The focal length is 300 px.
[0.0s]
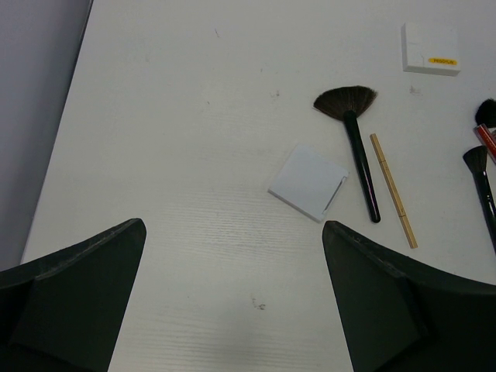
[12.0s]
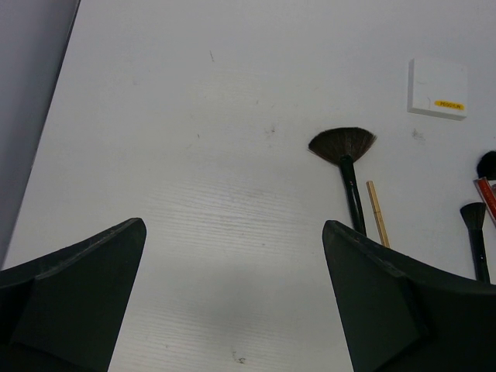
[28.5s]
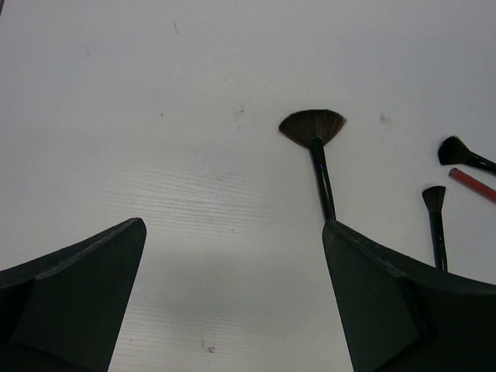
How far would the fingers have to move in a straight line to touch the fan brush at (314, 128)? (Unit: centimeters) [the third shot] 25.5 cm.
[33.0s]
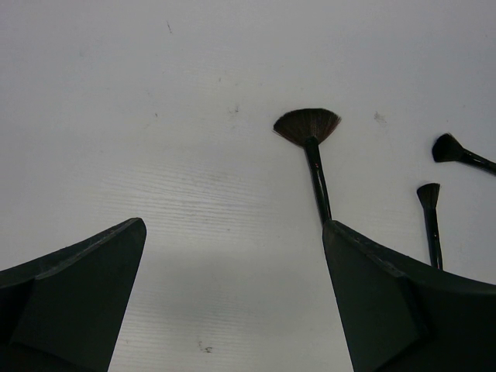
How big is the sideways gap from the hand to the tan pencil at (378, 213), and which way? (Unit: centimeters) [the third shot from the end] Right: 16.7 cm.
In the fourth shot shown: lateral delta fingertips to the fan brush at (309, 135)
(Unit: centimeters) Right: 8.3 cm.
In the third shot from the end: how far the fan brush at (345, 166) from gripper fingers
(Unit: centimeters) 26.2 cm.
